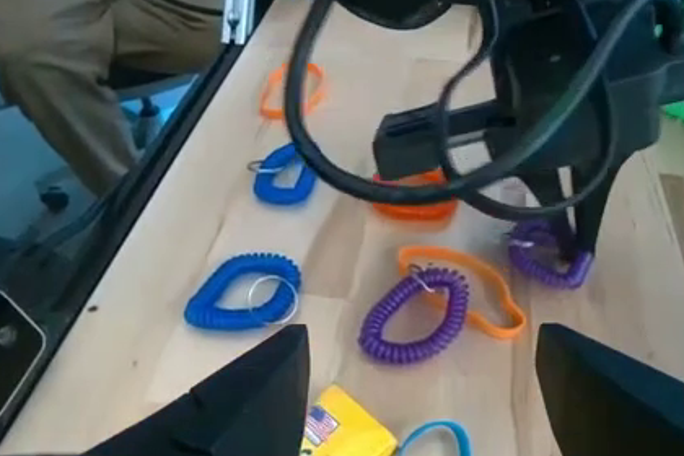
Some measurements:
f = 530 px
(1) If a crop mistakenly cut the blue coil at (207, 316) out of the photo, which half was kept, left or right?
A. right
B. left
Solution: A.
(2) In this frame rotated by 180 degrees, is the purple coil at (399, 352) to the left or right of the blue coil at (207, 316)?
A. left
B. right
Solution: A.
